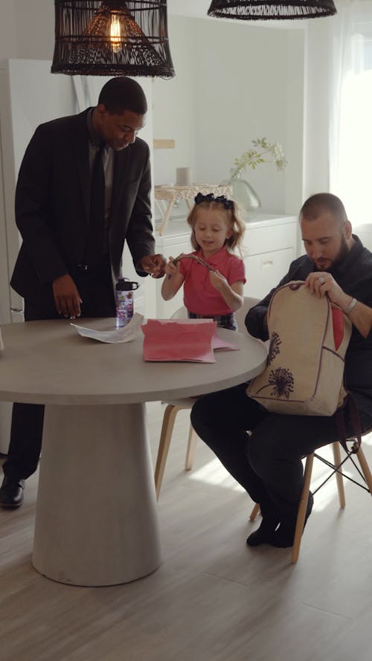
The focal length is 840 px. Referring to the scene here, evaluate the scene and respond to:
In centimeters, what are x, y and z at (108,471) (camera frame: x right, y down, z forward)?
(-22, 40, 236)

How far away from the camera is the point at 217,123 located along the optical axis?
5312 mm

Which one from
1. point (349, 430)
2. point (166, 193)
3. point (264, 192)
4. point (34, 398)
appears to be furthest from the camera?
point (264, 192)

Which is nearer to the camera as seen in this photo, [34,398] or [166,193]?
[34,398]

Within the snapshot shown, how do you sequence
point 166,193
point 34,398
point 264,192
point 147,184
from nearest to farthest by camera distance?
point 34,398, point 147,184, point 166,193, point 264,192

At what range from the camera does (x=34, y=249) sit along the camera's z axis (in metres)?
2.79

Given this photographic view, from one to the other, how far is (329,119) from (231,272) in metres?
2.04

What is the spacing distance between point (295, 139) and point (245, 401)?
2611 mm

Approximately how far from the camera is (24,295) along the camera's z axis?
299 centimetres

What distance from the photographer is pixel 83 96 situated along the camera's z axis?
3451 mm

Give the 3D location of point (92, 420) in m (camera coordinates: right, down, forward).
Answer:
(-0.26, 0.25, 2.34)

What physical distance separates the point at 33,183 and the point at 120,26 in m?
0.75

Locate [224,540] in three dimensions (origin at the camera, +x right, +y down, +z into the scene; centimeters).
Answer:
(12, 68, 271)

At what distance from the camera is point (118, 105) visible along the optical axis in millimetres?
2674

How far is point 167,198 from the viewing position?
14.4 feet

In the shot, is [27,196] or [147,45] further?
[27,196]

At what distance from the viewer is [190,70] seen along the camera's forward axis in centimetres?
530

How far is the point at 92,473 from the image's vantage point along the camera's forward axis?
2.36 meters

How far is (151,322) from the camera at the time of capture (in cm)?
233

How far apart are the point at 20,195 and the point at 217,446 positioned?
1076 mm

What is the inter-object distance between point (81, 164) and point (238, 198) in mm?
2127

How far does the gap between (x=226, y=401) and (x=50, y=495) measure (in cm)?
63

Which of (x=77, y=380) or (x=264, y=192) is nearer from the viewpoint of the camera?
(x=77, y=380)
